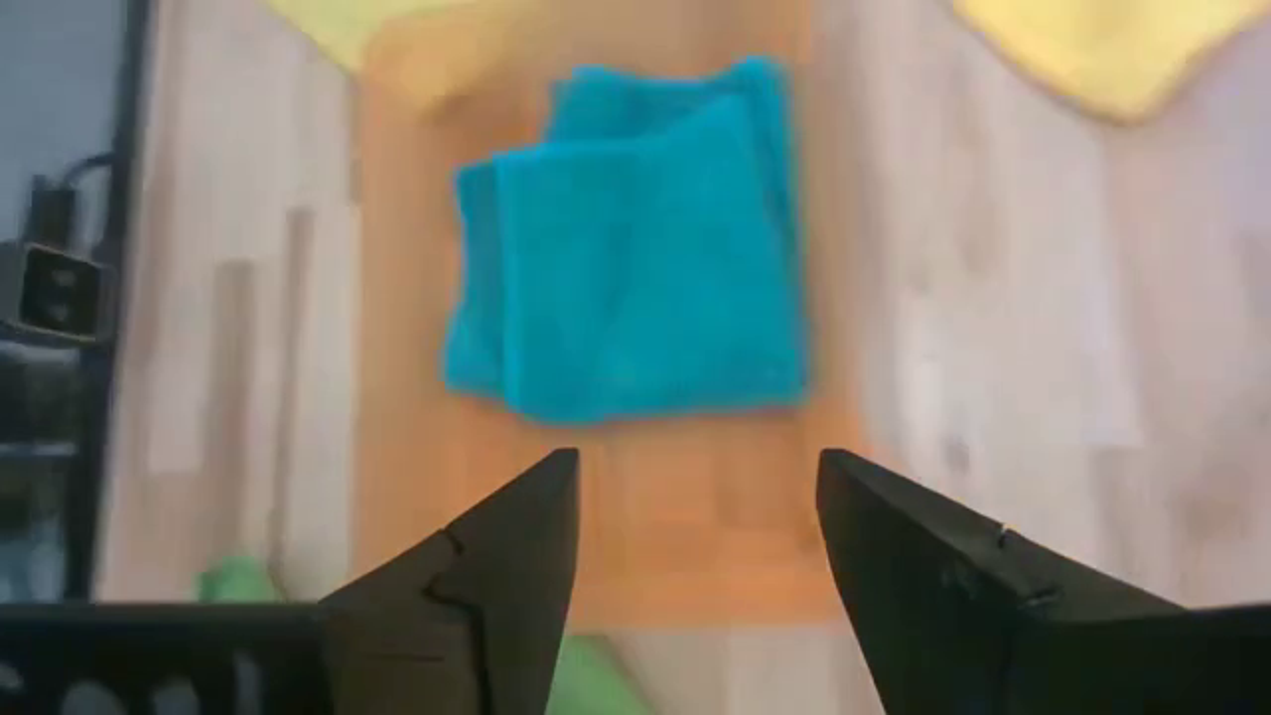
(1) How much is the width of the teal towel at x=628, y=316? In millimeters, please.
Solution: 153 mm
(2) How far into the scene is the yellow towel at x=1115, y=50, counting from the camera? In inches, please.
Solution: Looks like 11.0 in.
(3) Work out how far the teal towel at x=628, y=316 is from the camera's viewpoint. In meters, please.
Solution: It's roughly 0.285 m from the lens.
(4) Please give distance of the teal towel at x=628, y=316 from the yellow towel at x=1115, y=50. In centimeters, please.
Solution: The distance is about 24.2 cm.
